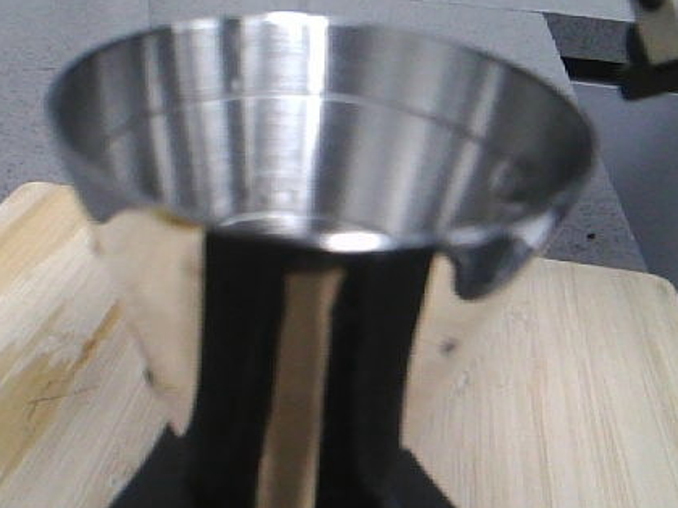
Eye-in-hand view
> Quick one: depth of the spot at pixel (x=462, y=499)? Report lengths in centimeters. Return JSON.
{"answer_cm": 22.7}
> Hey, which is nearer the camera, the spot at pixel (x=184, y=131) or the spot at pixel (x=338, y=292)? Return JSON.
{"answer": "spot at pixel (x=338, y=292)"}
> Camera distance of the spot at pixel (x=643, y=365)? Report lengths in centimeters. Return JSON.
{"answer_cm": 28.7}
> i need the depth for the spot at pixel (x=426, y=123)
Report lengths in centimeters. Return JSON.
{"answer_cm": 13.9}
> At what distance from the camera does the spot at pixel (x=276, y=92) appear? Report lengths in centimeters. Return JSON.
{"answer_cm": 14.0}
